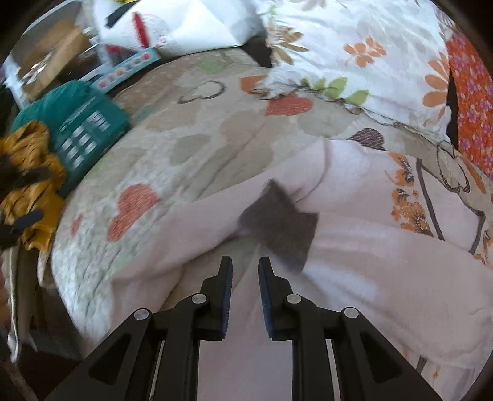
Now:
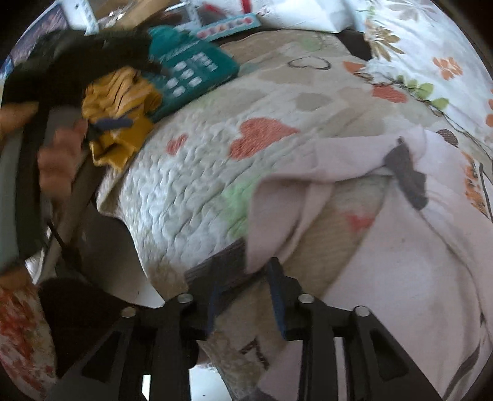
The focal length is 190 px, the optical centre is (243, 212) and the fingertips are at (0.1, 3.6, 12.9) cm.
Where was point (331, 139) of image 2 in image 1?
[186, 206]
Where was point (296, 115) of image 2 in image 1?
[167, 173]
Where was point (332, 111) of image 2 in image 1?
[204, 156]
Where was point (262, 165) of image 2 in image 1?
[127, 249]
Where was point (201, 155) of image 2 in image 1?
[91, 238]
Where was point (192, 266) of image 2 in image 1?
[100, 338]
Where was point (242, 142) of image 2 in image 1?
[118, 220]
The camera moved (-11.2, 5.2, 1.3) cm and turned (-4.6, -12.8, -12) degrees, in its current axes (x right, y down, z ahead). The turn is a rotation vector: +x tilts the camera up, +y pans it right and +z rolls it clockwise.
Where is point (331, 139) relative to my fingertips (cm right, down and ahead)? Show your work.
Same point in image 1: (186, 206)
Lens distortion: too large to triangulate
Estimated depth ≈ 18.3 cm
Right of the camera ≈ 9.7 cm
Down from the camera ≈ -8.0 cm
From the fingertips = (right, down, depth) - fingertips = (9.7, -8.0, 18.3) - (0.1, 3.6, 12.9) = (9.6, -11.6, 5.4) cm
Would closing now pinch that exact spot? no
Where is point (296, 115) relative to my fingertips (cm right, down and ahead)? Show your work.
Same point in image 1: (167, 173)
Lens distortion: too large to triangulate
Estimated depth ≈ 24.1 cm
Right of the camera ≈ 7.7 cm
Down from the camera ≈ -14.0 cm
From the fingertips = (right, down, depth) - fingertips = (7.7, -14.0, 24.1) - (0.1, 3.6, 12.9) = (7.6, -17.6, 11.2) cm
Would closing now pinch that exact spot? no
